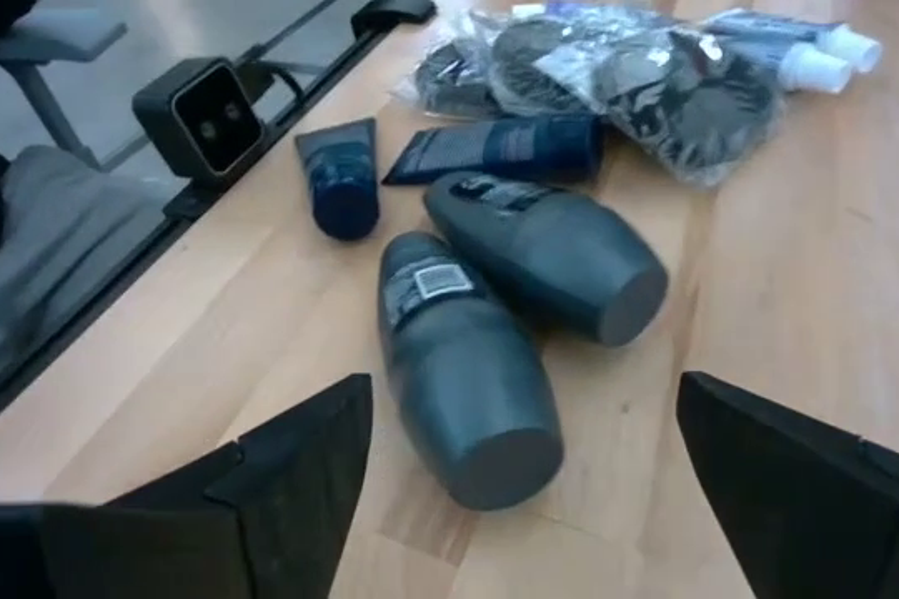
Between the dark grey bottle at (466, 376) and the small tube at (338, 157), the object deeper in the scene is the small tube.
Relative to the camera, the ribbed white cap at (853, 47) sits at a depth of 26.5 centimeters.
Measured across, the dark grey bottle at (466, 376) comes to 4.2 centimeters.
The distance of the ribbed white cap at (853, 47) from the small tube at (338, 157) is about 25.8 centimeters.
